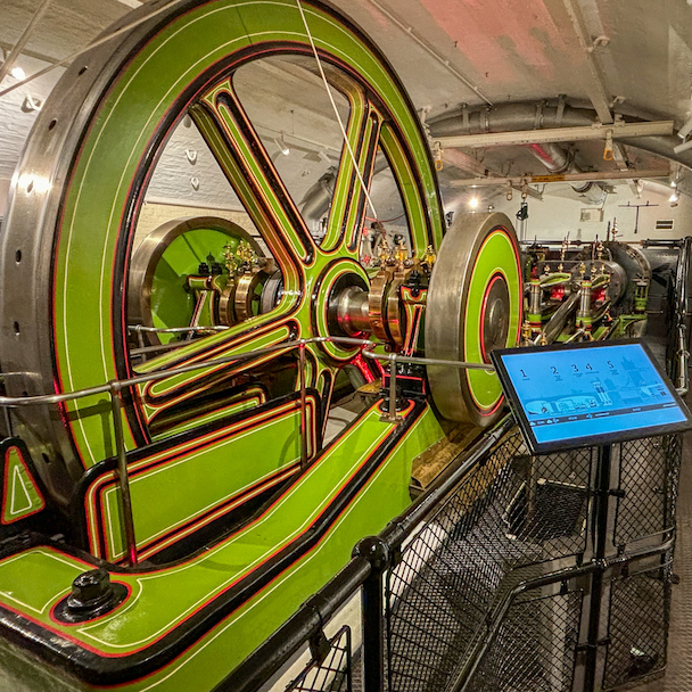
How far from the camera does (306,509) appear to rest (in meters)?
1.92

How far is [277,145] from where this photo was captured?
7.15m

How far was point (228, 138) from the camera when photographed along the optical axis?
215 cm

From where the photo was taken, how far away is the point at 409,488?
242cm

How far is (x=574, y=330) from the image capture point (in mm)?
5379

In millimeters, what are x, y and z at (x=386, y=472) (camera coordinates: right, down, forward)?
(178, 560, 2252)

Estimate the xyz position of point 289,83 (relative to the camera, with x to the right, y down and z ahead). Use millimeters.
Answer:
(-679, -3163, 6152)

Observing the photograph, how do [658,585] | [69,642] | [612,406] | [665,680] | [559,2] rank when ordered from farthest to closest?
[559,2] → [658,585] → [665,680] → [612,406] → [69,642]

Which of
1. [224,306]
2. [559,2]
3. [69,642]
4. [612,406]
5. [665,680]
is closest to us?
[69,642]

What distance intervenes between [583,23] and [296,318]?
3558 mm

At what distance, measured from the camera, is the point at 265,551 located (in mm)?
1642

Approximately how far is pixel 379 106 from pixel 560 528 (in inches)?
97.3

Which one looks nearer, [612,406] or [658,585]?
[612,406]

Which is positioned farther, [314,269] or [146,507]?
[314,269]

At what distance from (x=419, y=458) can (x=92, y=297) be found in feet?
5.36

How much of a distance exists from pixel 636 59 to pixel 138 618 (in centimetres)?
600

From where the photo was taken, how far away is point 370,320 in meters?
2.61

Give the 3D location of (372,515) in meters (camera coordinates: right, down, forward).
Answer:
(0.11, 0.72, 2.17)

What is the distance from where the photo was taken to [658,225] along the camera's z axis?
1350 cm

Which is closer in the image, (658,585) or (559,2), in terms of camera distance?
(658,585)

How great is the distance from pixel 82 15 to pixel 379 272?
11.7 ft

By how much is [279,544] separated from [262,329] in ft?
3.18

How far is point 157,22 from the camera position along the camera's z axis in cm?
168
